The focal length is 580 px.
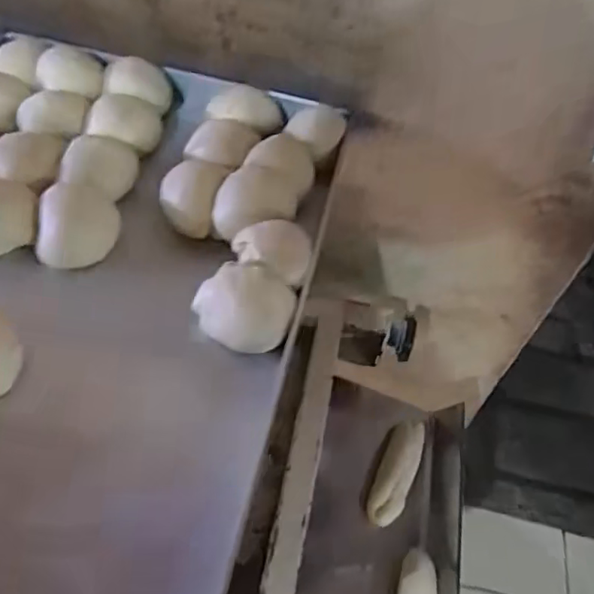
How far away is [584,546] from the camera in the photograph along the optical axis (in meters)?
1.34

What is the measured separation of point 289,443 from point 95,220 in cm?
30.3

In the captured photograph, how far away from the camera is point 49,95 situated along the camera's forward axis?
634mm

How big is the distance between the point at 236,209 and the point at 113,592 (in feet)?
1.13

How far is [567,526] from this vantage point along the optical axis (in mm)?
1357

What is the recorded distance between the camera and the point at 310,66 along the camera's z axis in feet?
2.19

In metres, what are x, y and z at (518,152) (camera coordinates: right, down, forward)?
(0.262, -0.171, 0.685)

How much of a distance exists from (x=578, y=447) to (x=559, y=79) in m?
1.24

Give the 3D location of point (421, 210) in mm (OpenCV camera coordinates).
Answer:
(169, -118, 784)

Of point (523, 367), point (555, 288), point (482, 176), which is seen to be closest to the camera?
point (482, 176)

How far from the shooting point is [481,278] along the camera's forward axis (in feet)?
2.84

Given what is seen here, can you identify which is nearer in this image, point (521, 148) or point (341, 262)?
point (521, 148)

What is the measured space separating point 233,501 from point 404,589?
38.2 centimetres

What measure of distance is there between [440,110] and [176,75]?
31.7cm

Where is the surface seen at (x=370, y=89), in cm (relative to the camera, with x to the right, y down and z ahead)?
(8.6, -24.3, 67.5)

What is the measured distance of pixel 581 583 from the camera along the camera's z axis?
1.29m

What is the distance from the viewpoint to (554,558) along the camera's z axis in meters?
1.32

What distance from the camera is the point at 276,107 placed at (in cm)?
68.9

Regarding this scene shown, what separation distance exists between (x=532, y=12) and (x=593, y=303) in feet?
6.15

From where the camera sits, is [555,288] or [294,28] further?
[555,288]

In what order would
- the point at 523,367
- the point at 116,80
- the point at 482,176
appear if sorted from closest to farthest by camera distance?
the point at 116,80 < the point at 482,176 < the point at 523,367

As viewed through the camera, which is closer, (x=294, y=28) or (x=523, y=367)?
(x=294, y=28)

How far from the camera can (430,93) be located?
665 millimetres
